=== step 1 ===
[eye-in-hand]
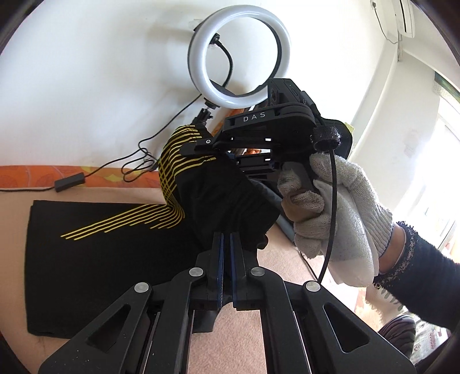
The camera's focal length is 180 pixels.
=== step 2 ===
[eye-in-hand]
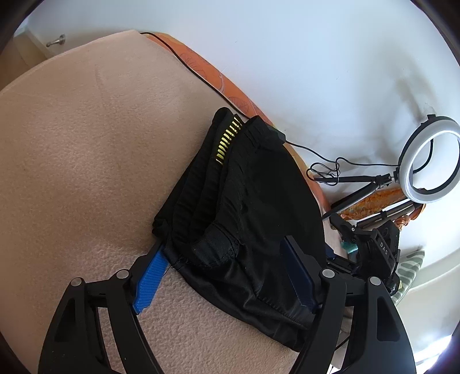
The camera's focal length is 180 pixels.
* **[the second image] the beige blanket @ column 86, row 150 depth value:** 9.8 cm
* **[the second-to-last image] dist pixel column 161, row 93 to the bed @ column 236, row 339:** 46.6 cm
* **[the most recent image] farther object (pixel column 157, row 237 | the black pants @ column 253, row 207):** the black pants @ column 253, row 207
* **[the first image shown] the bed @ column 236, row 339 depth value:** 17.6 cm
